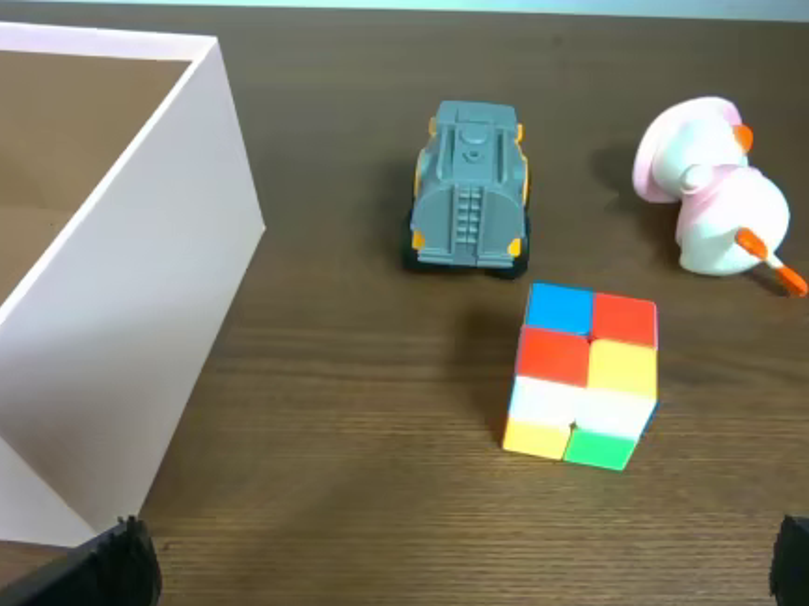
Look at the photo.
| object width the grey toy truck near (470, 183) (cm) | 5.1 |
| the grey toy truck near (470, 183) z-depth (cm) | 26.1 |
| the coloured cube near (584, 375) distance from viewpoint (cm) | 21.0 |
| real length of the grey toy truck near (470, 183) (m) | 0.079 |
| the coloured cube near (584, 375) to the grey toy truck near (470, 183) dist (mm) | 101 |
